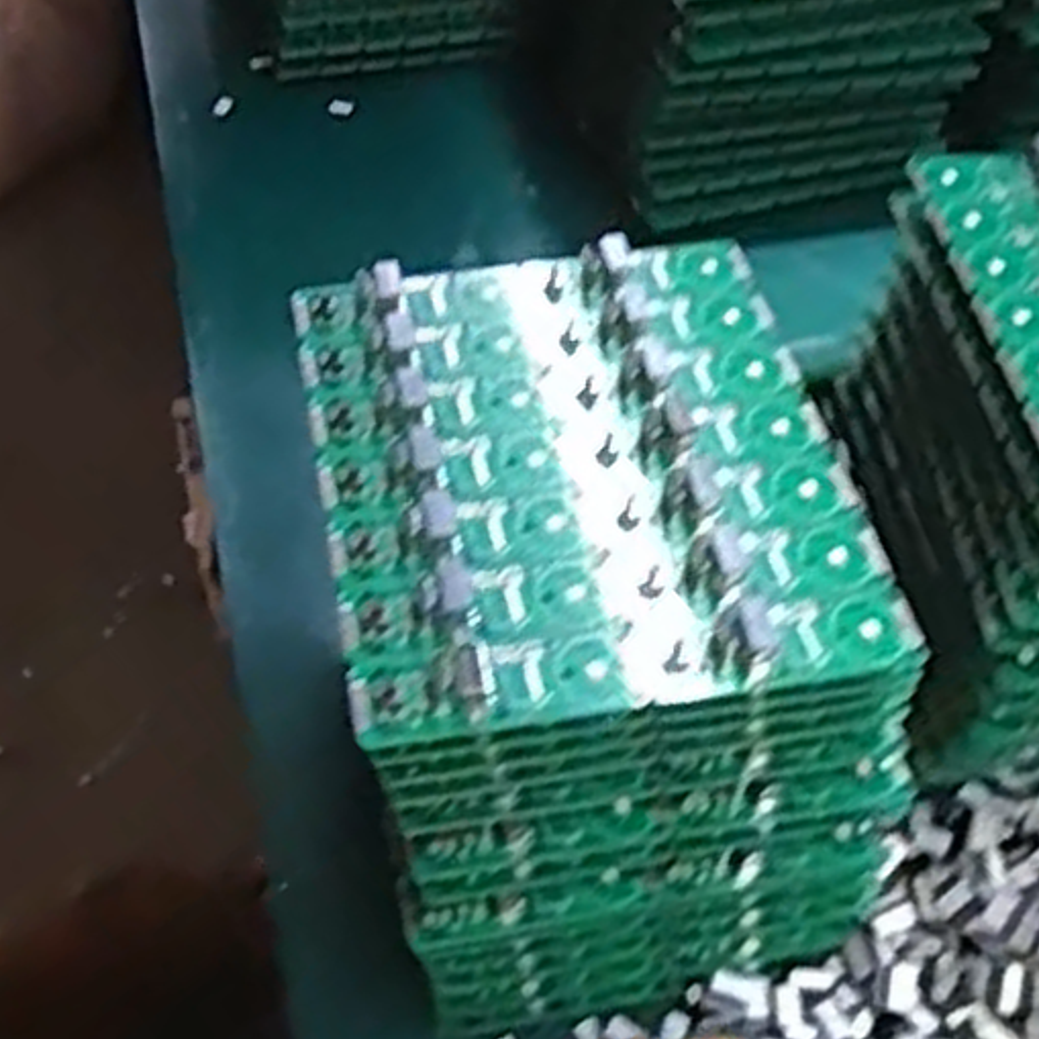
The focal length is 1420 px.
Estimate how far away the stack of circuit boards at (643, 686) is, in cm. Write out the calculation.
Edge pixels: (562, 255), (669, 1001)
Physical size ≈ 22.6 cm
Apparent size = √((669 - 562)² + (1001 - 255)²) = 754 px
Distance = focal length × physical size / apparent size = 1420 × 22.6 / 754 = 42.6 cm
